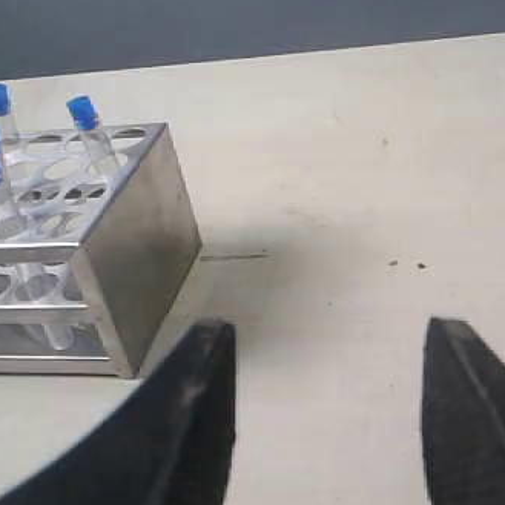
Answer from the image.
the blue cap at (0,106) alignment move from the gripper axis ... Left 18.5 centimeters / down 4.5 centimeters.
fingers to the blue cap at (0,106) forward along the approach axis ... 31.9 centimeters.
